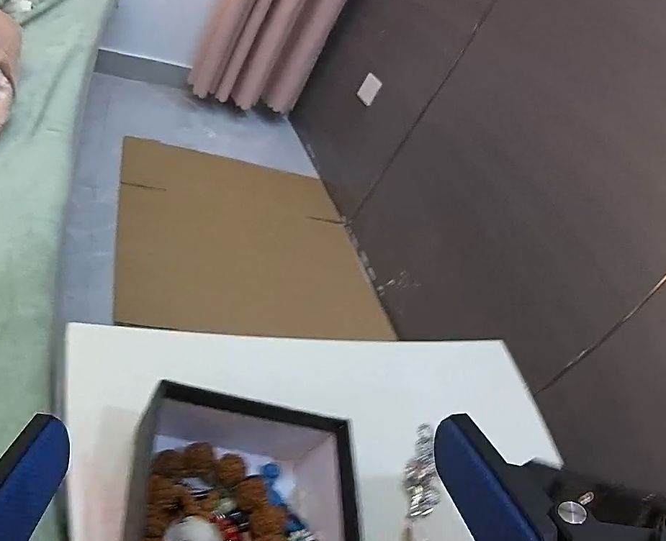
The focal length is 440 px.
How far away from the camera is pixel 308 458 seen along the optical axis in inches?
9.39

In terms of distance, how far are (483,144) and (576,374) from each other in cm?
53.3

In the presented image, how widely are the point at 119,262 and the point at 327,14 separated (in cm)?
113.4

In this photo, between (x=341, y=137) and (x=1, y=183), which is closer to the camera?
(x=1, y=183)

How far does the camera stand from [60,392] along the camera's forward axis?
212mm

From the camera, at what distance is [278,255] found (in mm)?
1105

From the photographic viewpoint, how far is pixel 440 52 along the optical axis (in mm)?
1077

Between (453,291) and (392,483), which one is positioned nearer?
(392,483)

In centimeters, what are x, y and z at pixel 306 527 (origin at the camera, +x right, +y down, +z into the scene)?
(-0.9, 13.6, 20.8)

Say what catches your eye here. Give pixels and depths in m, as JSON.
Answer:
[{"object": "white worktop", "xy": [289, 365], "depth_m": 0.309}]

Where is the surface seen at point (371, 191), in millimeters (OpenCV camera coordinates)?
(116, -229, 1272)

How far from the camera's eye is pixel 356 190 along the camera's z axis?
1.334 m

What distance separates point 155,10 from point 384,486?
1589 millimetres

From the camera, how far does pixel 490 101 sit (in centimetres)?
93.7

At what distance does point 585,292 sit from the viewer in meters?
0.719

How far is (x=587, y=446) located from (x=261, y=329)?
694 mm

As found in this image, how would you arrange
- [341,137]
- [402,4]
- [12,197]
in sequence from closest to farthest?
[12,197] < [402,4] < [341,137]

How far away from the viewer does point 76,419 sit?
0.199 meters
